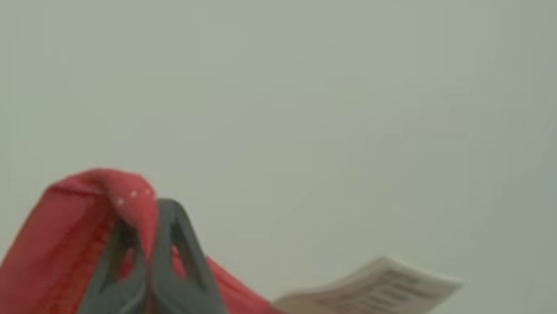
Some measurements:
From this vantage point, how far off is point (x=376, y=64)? ~48.5cm.
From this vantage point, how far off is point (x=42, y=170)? ~26.6cm.
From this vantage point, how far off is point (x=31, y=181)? ~26.2cm.
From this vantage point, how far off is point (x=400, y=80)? ~49.9cm.
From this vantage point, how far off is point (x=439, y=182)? ~52.5cm.
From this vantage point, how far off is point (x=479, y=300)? ~58.2cm.
